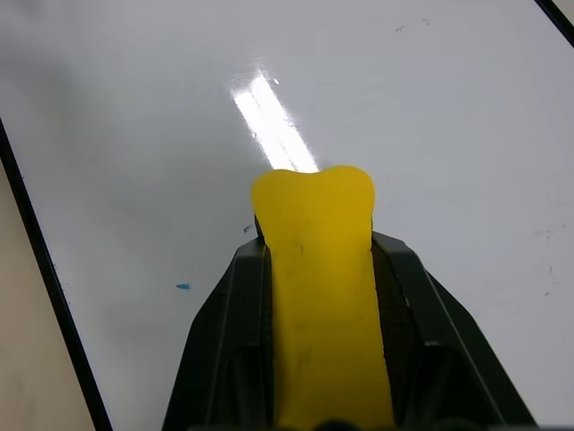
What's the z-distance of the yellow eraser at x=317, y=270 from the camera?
It's roughly 8.7 cm from the lens.
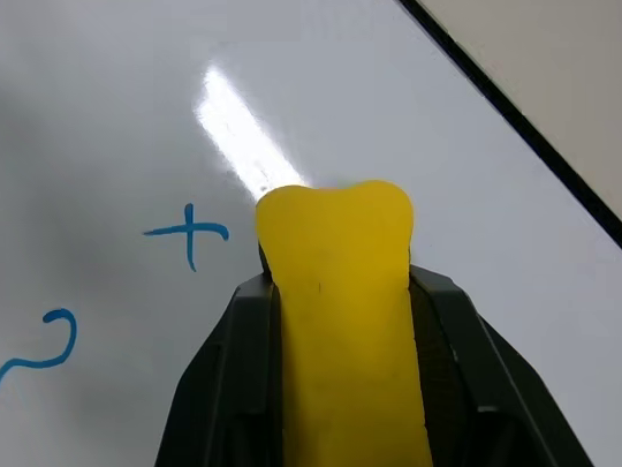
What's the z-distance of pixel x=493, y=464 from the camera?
It's roughly 6.5 cm from the lens.
